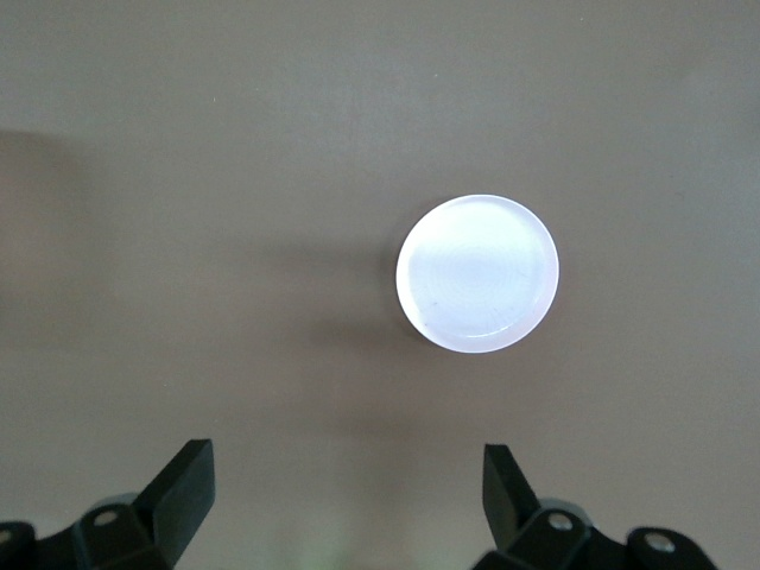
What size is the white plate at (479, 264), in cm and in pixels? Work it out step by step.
True size ≈ 18.4 cm
Opposite edges: (397, 273), (557, 273)
Size in the image = 557 - 397 = 160 px
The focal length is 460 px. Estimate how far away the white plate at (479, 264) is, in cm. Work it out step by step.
Distance from the camera = focal length × true size / size in the image = 460 × 18.4 / 160 = 52.9 cm
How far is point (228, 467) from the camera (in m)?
0.594
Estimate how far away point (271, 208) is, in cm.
52.5
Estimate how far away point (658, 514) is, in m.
0.607
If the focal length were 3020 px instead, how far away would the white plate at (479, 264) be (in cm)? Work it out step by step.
Distance from the camera = focal length × true size / size in the image = 3020 × 18.4 / 160 = 347.3 cm
